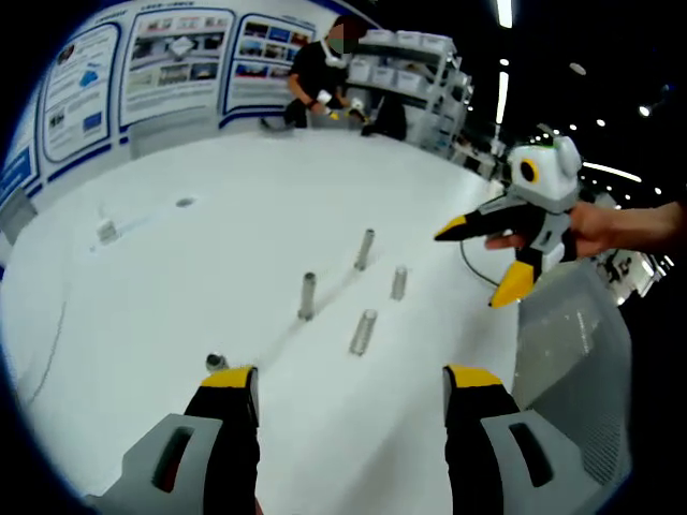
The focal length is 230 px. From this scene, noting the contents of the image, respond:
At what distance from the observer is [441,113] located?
2428 millimetres

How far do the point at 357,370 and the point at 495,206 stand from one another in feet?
0.80

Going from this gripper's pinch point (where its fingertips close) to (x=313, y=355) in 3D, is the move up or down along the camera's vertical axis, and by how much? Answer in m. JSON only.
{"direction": "down", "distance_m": 0.029}

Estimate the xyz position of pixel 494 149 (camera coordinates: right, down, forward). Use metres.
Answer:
(3.764, -2.888, 4.409)

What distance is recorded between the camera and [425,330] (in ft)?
0.82

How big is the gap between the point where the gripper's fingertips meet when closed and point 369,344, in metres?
0.11

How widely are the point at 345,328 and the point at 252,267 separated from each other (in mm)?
137

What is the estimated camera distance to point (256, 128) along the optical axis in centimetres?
199.8

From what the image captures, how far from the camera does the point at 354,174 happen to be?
61.9 centimetres

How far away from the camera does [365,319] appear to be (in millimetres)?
244

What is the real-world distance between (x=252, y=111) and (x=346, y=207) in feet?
7.29

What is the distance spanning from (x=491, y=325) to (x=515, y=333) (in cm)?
5.5

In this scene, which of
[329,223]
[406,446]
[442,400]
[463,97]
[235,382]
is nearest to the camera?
[235,382]

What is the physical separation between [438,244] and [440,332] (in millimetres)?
211

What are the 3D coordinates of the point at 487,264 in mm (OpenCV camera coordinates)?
(286, 4, 401)

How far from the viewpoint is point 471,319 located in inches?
10.93

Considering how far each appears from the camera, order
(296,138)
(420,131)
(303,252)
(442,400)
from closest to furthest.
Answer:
(442,400), (303,252), (296,138), (420,131)

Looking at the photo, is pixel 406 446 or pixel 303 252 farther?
pixel 303 252

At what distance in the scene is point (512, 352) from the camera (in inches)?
9.44

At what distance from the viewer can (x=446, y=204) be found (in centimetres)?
60.9

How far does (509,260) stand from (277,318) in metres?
0.52

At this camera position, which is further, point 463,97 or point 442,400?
point 463,97

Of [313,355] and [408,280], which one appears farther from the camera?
[408,280]

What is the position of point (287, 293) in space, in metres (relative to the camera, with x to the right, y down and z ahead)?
(-0.068, 0.035, 0.252)

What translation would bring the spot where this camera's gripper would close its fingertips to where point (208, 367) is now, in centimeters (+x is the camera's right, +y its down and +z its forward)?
(-9.3, 0.9, 0.1)

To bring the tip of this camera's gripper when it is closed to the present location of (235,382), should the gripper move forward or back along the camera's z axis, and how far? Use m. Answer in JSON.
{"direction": "back", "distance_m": 0.037}

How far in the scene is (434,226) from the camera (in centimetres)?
46.9
